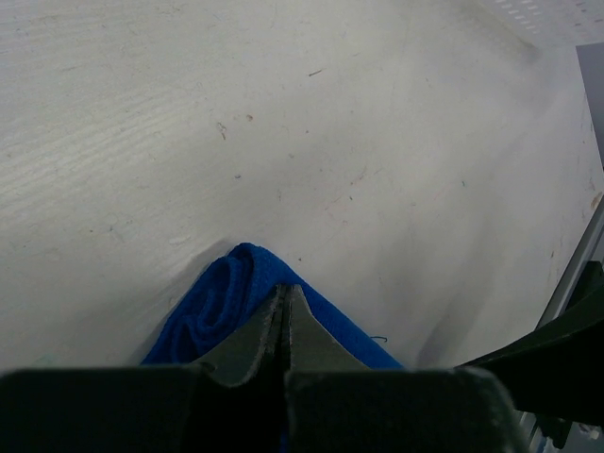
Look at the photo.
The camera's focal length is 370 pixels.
Distance of the spot at x=16, y=291 from the lens?
=> From the look of it, the spot at x=16, y=291 is 111 mm from the camera.
Roughly how much farther back than the spot at x=142, y=283 is the spot at x=460, y=162?
=> Relative to the spot at x=142, y=283, the spot at x=460, y=162 is further back by 131 mm.
Does the spot at x=176, y=296 or the spot at x=575, y=217 sit farther from the camera?
=> Between the spot at x=575, y=217 and the spot at x=176, y=296, the one that lies farther from the camera is the spot at x=575, y=217.
Farther one, the spot at x=477, y=194 or the spot at x=120, y=143?
=> Comparing the spot at x=477, y=194 with the spot at x=120, y=143, the object at greater depth is the spot at x=477, y=194.
The spot at x=575, y=217 to the spot at x=120, y=143, how far?
=> The spot at x=575, y=217 and the spot at x=120, y=143 are 451 mm apart.
So how far is the spot at x=16, y=291 from the spot at x=176, y=296?
=> distance from the spot at x=16, y=291 to the spot at x=176, y=296 is roughly 49 mm
